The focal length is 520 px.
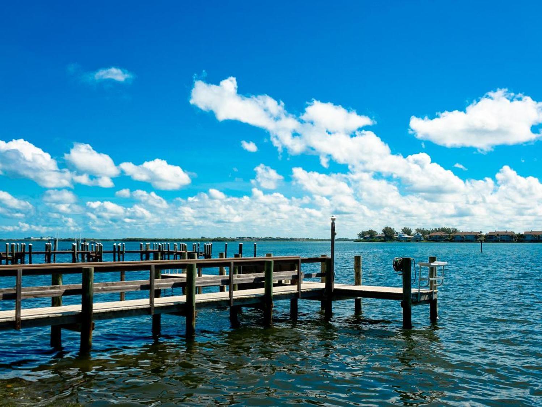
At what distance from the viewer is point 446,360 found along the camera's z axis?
13.7 m

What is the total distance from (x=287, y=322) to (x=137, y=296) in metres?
10.8

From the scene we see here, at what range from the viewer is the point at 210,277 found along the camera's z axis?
16241 mm

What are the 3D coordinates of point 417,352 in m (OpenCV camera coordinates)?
(4.14, 4.22, 14.60)

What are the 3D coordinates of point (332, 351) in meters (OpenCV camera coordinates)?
(1.77, 4.21, 14.75)

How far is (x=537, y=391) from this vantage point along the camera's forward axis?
445 inches

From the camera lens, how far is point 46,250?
45.8m

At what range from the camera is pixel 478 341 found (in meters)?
16.1

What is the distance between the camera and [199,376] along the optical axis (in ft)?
39.8

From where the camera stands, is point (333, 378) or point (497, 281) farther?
point (497, 281)

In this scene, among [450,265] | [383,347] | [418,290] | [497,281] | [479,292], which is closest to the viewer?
[383,347]

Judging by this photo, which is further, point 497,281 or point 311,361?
point 497,281

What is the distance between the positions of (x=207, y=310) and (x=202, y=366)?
362 inches

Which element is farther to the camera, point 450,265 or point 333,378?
point 450,265

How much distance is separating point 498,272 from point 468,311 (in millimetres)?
30118

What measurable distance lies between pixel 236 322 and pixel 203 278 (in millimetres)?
2839

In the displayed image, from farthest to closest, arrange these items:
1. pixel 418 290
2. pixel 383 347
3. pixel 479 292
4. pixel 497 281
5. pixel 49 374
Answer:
pixel 497 281
pixel 479 292
pixel 418 290
pixel 383 347
pixel 49 374

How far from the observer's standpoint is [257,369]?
12773 millimetres

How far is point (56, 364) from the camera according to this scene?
12.8 m

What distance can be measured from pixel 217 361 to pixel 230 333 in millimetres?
3653

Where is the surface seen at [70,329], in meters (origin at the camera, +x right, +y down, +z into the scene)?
(-5.27, 3.32, 13.77)

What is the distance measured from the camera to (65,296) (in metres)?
28.2

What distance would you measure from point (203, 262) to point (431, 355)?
7267 mm
